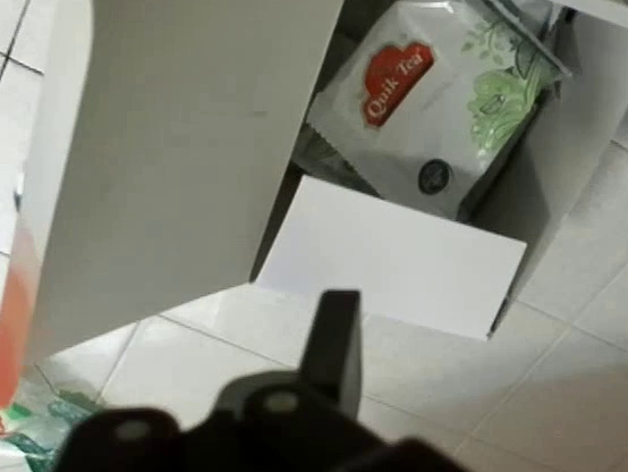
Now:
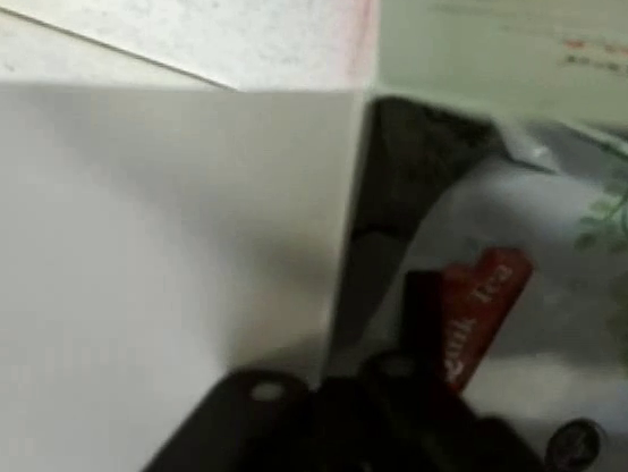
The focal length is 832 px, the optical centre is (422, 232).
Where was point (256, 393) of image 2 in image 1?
on the gripper
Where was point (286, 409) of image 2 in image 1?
on the gripper
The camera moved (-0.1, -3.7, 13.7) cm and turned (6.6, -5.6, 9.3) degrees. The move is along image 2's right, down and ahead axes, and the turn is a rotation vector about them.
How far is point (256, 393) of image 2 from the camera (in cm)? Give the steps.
In image 1: it moves with the camera, so can't triangulate
Depth ≈ 11.4 cm
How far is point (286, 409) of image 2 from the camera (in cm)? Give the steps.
In image 1: it moves with the camera, so can't triangulate
Depth ≈ 11.2 cm
